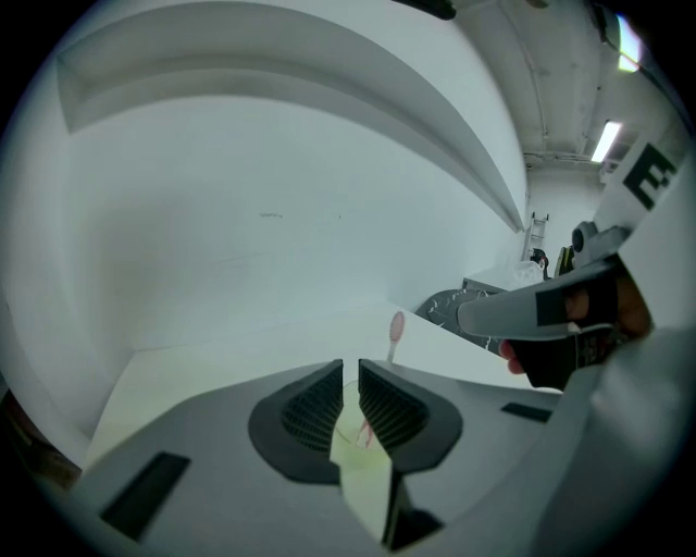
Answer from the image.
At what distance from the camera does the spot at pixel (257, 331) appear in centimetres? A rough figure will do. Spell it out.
thirty-eight centimetres
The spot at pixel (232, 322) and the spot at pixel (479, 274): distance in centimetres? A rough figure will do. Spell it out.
one hundred fifty-three centimetres
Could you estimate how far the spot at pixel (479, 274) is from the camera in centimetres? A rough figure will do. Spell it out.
one hundred eleven centimetres
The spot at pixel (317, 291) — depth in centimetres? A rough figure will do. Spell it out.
forty-four centimetres
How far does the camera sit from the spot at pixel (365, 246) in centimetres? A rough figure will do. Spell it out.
forty-nine centimetres
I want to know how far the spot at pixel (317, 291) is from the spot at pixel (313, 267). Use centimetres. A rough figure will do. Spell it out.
seven centimetres
